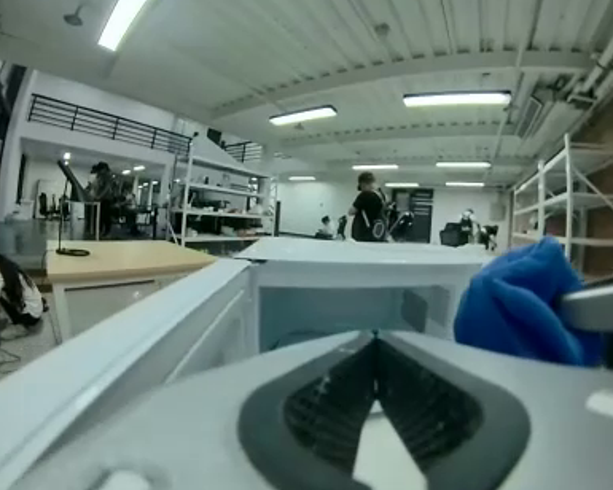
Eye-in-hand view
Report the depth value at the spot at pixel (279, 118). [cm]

327.3

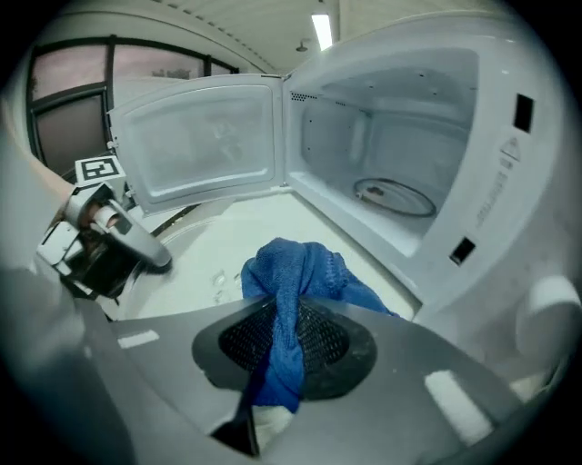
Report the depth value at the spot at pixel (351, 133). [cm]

30.9

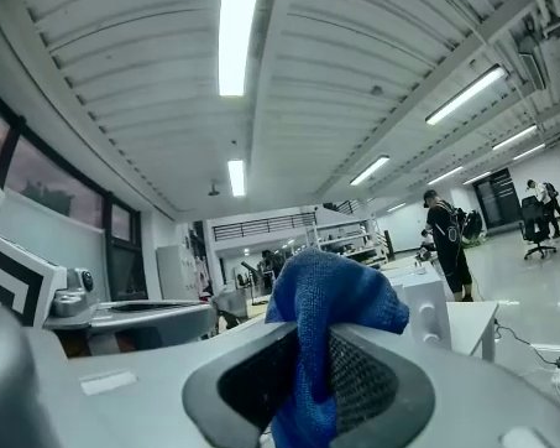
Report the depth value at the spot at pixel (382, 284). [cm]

9.8

